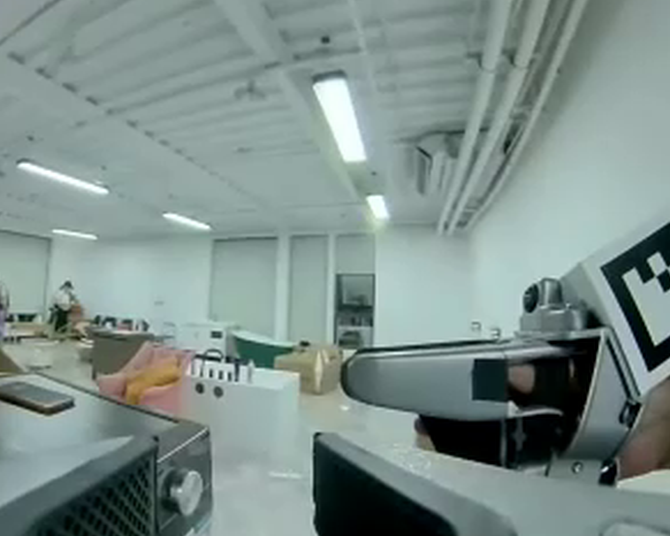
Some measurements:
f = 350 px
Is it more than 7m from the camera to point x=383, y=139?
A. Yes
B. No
B
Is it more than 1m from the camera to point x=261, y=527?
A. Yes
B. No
A
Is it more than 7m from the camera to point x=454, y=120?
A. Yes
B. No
B
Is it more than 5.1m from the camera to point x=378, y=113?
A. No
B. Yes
A
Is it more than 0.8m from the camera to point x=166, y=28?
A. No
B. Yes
B
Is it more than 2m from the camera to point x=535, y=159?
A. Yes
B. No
A
